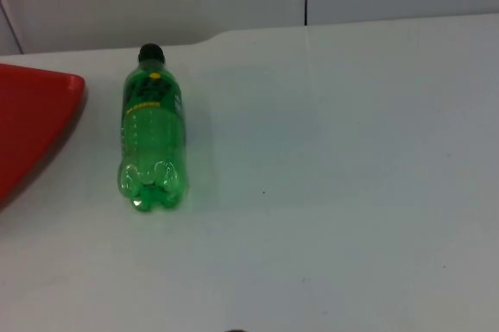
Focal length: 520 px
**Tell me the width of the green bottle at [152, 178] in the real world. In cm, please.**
about 6 cm

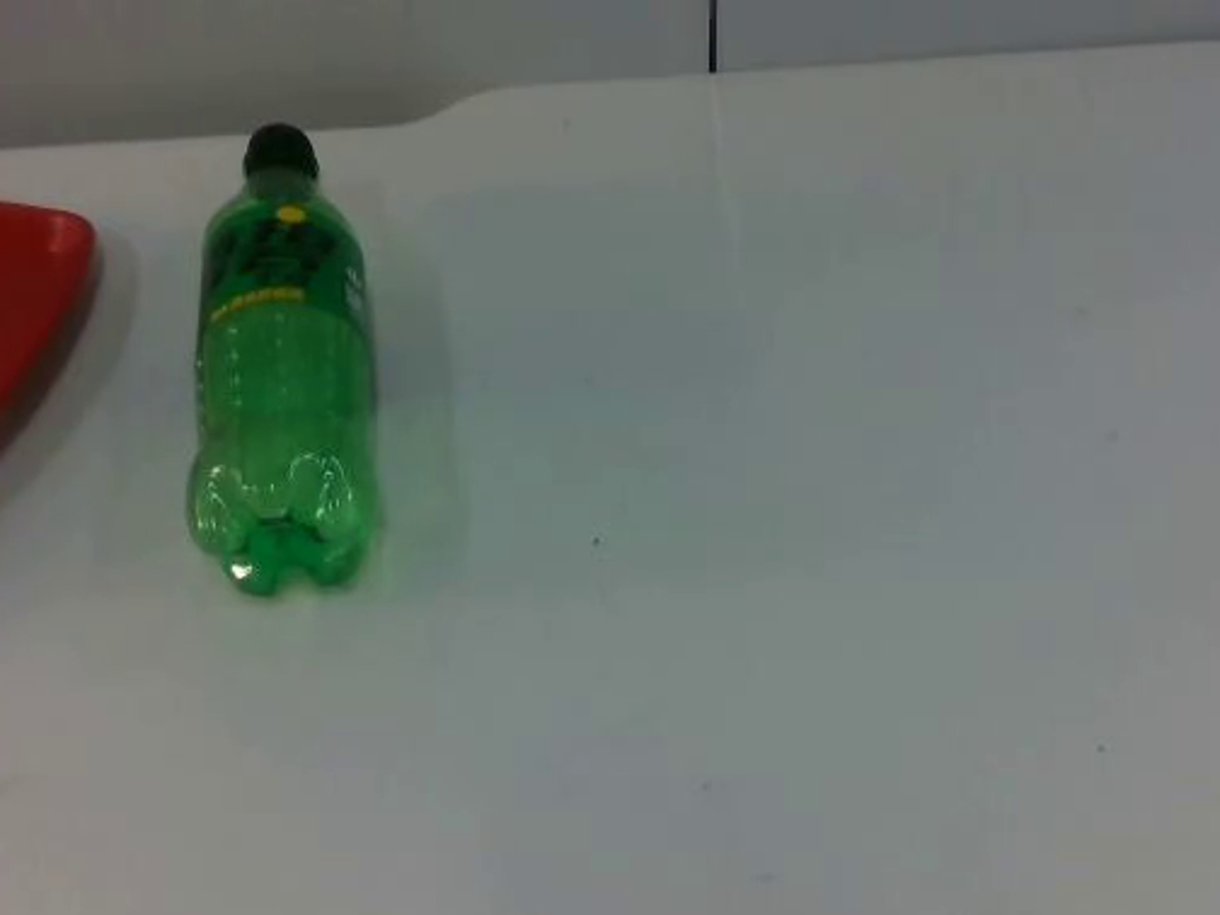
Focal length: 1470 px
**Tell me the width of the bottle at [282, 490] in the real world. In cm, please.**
about 6 cm

